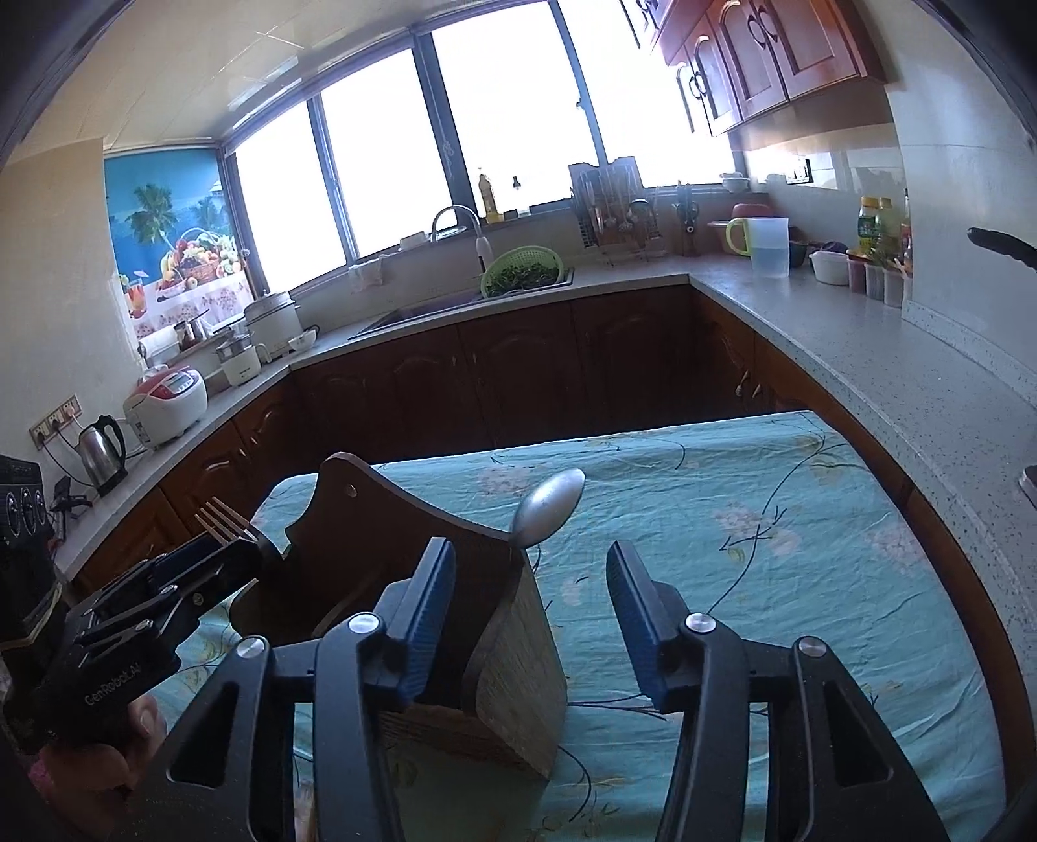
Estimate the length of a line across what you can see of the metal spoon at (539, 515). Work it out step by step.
True size ≈ 3.5 cm
Edges: (511, 544), (583, 472)
Size in the image = √((583 - 511)² + (544 - 472)²) = 102 px
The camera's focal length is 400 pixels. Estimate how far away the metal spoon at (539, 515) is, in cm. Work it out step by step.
Depth = focal length × true size / size in the image = 400 × 3.5 / 102 = 13.7 cm
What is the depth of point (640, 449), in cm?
38.8
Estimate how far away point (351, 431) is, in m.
1.329
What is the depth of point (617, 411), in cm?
115.0
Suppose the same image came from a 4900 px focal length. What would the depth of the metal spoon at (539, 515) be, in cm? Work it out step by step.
Depth = focal length × true size / size in the image = 4900 × 3.5 / 102 = 168.1 cm
